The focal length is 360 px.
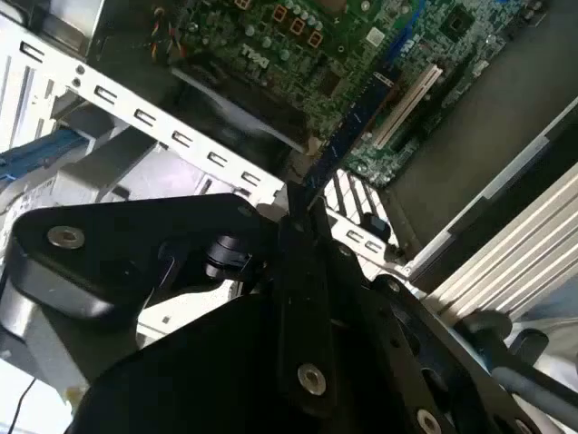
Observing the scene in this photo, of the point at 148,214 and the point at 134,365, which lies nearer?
the point at 134,365

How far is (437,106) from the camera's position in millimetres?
374

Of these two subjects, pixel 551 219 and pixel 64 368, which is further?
pixel 551 219

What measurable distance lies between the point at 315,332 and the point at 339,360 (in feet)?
0.04

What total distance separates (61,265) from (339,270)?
0.07 m

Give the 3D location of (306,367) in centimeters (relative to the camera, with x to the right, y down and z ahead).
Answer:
(0.3, 2.7, 6.4)

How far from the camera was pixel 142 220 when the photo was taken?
87 millimetres

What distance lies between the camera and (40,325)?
0.07 metres

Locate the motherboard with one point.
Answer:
[397, 45]

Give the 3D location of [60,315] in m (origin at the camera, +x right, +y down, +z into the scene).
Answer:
(-0.043, 0.019, 0.067)

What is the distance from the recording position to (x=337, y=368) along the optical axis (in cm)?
7.5

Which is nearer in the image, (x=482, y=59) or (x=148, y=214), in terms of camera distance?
(x=148, y=214)

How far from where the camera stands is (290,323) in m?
0.07

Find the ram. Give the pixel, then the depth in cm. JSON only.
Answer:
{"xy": [347, 135], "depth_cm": 14.1}

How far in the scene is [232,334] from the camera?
0.242ft

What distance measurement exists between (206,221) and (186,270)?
15mm

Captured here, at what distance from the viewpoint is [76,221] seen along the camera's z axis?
77mm

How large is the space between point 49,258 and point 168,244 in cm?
2.6

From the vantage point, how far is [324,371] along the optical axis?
6.5 cm
